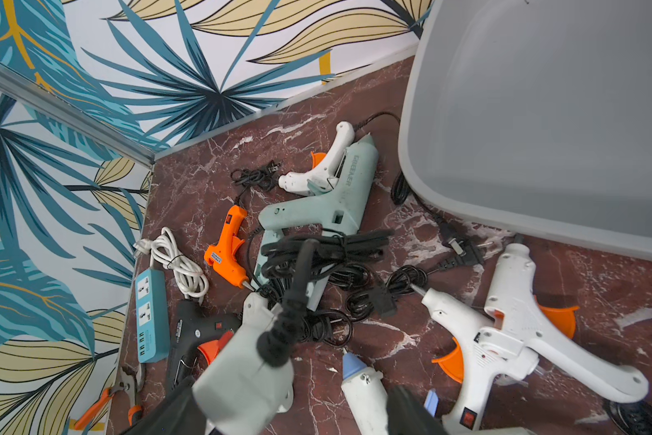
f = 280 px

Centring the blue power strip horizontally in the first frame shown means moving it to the right.
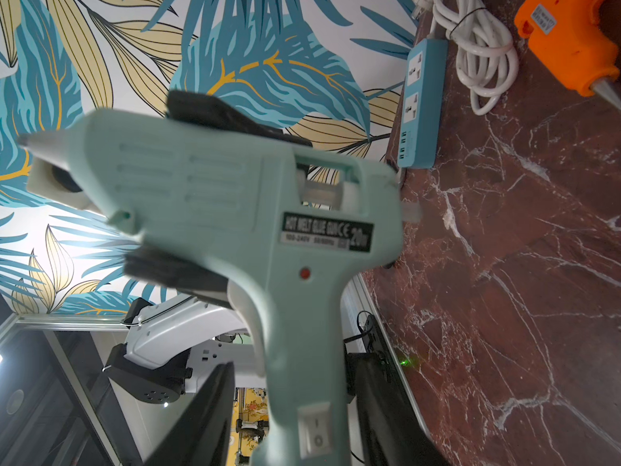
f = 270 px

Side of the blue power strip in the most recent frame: right.
